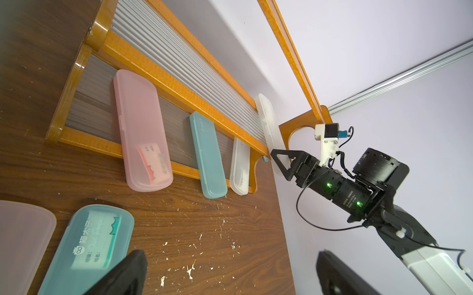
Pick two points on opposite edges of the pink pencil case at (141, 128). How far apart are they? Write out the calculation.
True size ≈ 7.6 cm
Edge pixels: (120, 132), (163, 126)
Apparent size = √((163 - 120)² + (132 - 126)²) = 43 px
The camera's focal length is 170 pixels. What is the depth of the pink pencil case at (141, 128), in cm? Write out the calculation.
Depth = focal length · true size / apparent size = 170 · 7.6 / 43 = 30.0 cm
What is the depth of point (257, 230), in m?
0.574
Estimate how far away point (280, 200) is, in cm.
80.3
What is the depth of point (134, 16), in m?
0.209
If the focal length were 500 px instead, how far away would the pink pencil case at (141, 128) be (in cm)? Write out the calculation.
Depth = focal length · true size / apparent size = 500 · 7.6 / 43 = 88.4 cm
